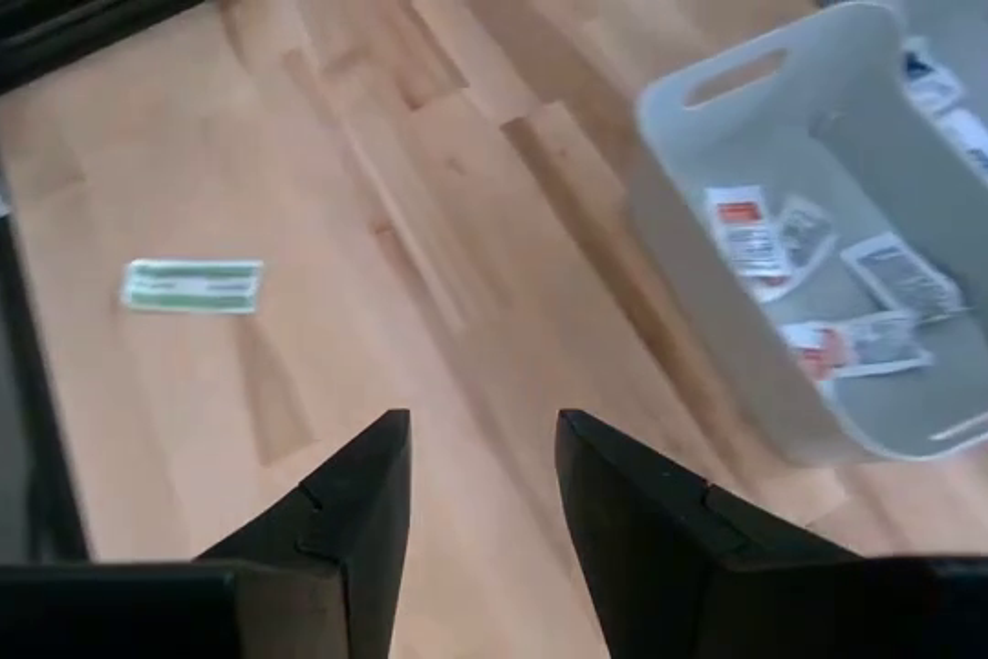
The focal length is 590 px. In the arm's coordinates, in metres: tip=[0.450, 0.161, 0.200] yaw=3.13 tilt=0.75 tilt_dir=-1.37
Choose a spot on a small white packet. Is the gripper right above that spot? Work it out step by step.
Small white packet: pixel (893, 271)
Where the gripper would land: (536, 514)
Gap right in the image ≈ 0.193 m
Gap up in the image ≈ 0.119 m
Image right, in the arm's axes = (cos(yaw), sin(yaw)) = (cos(3.13), sin(3.13)) = (-1.000, 0.012)
Image up, in the arm's axes = (-sin(yaw), cos(yaw)) = (-0.012, -1.000)
Move = gap right * image right + gap up * image up = 0.193 * (-1.000, 0.012) + 0.119 * (-0.012, -1.000) = (-0.194, -0.117) m
Target = tip + move = (0.450, 0.161) + (-0.194, -0.117) = (0.256, 0.044) m
Distance to move = sqrt((-0.194)^2 + (-0.117)^2) = 0.227 m
Lined up (within 0.02 m)? 0.227 >= 0.02, so no
